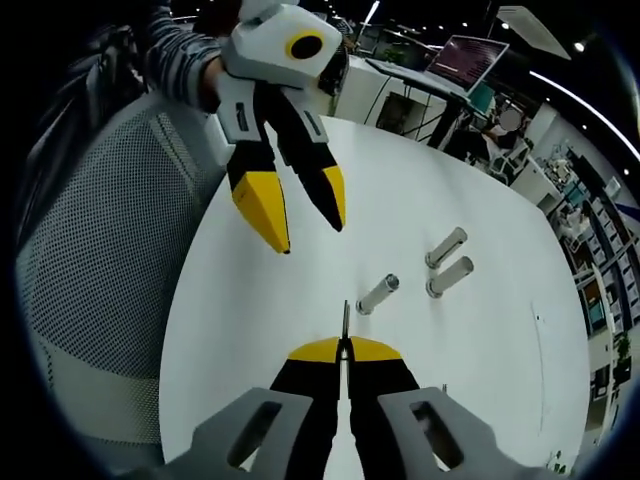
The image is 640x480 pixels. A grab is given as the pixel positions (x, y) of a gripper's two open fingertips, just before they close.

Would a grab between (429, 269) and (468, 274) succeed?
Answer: Yes

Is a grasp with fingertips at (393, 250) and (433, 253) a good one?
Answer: No

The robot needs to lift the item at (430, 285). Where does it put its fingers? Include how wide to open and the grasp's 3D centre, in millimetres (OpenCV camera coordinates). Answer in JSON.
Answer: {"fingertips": [[440, 261], [459, 291]], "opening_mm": 42, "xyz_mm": [133, 37, 211]}

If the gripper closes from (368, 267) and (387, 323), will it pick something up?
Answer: Yes

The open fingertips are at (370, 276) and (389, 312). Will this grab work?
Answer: Yes

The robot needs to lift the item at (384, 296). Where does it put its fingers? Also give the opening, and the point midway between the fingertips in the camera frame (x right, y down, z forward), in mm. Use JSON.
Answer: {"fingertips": [[371, 280], [384, 310]], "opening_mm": 30, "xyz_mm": [40, 45, 180]}

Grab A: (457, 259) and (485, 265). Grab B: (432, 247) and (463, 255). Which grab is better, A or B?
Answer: B

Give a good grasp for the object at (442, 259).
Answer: [[429, 233], [464, 260]]

